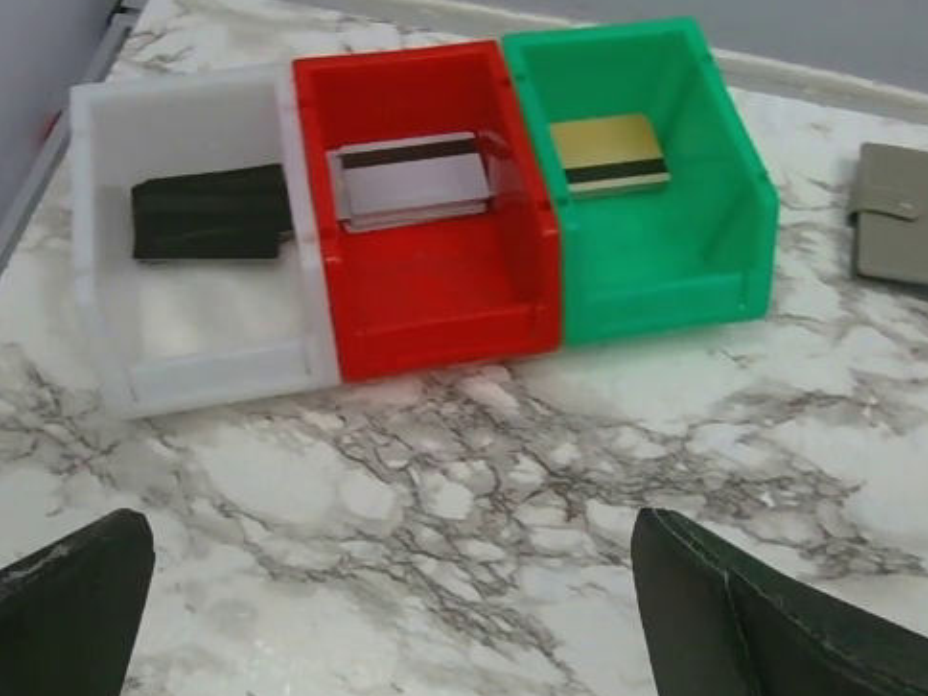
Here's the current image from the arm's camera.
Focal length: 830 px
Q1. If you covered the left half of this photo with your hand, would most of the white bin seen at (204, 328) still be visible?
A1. No

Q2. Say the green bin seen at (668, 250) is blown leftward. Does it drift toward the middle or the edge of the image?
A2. The middle

